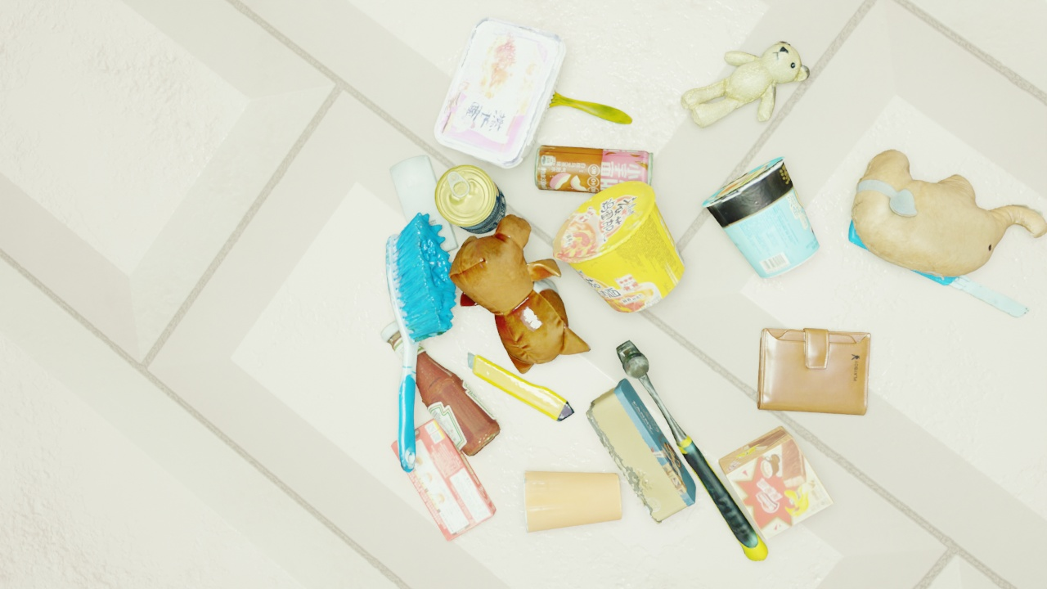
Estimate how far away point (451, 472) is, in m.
1.00
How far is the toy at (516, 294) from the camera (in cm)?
94.6
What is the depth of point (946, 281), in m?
0.92
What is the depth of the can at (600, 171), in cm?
95.9
